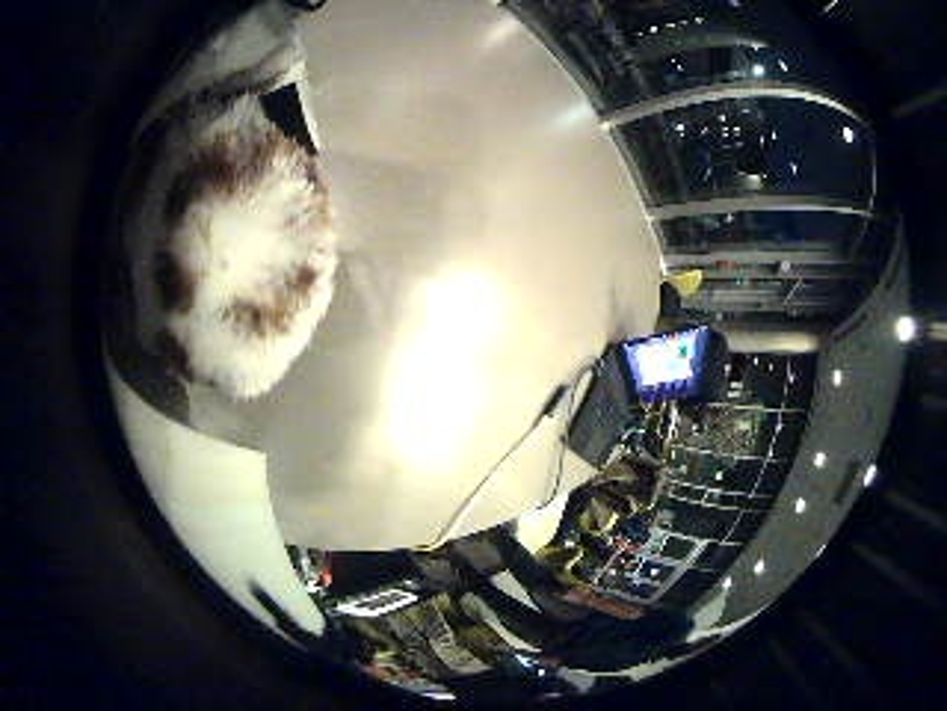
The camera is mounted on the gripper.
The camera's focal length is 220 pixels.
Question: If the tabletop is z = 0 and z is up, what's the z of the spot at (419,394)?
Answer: 0 mm

